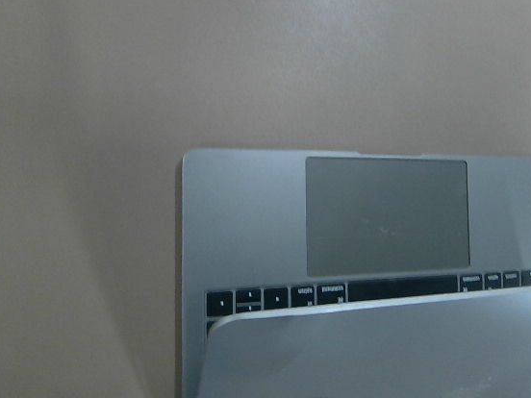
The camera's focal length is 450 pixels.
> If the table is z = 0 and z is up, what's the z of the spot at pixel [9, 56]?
It's 0.00 meters up.
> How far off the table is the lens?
It's 0.31 meters up.
